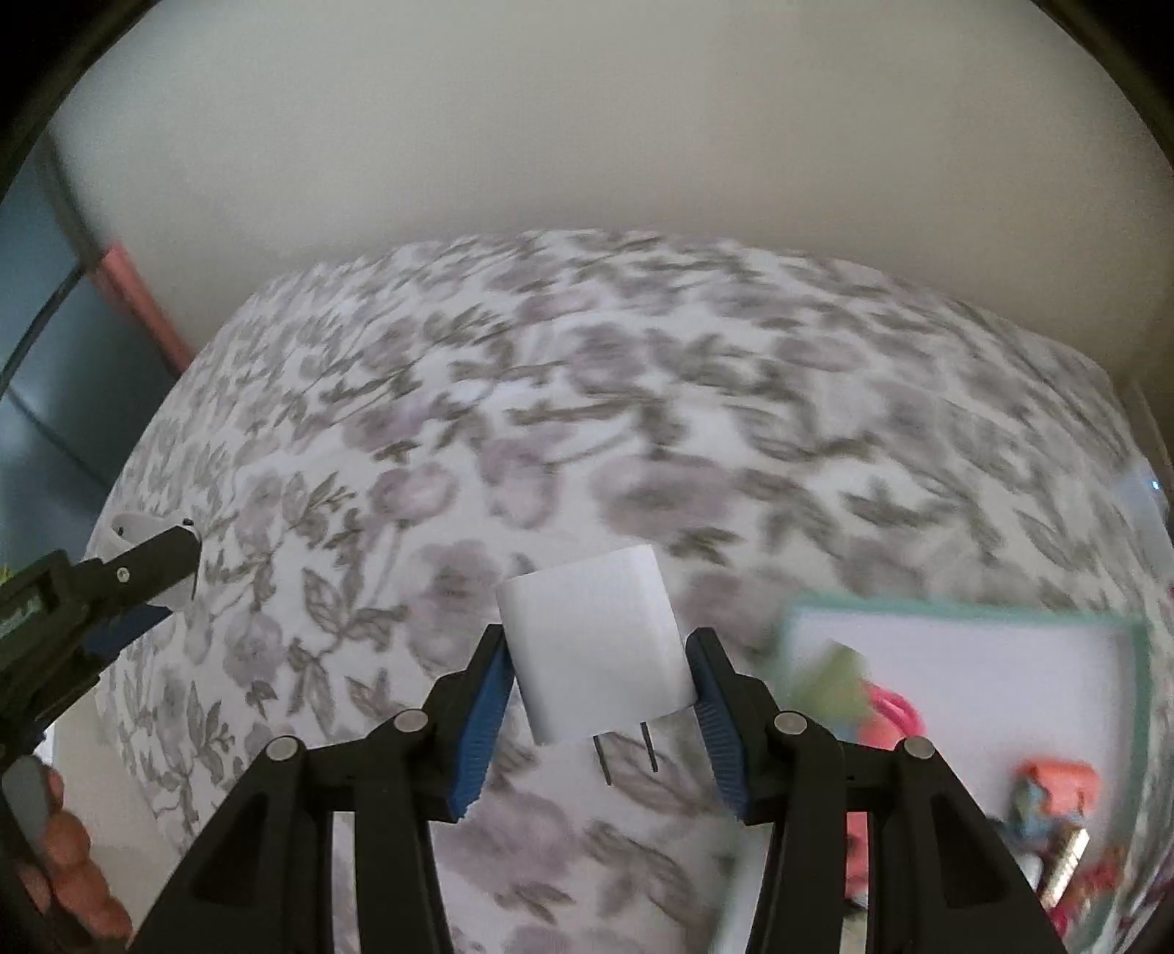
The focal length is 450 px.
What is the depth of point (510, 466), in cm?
26.8
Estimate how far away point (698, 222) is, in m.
0.379
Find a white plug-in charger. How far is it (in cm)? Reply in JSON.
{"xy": [593, 637], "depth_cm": 9.8}
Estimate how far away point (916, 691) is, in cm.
16.7
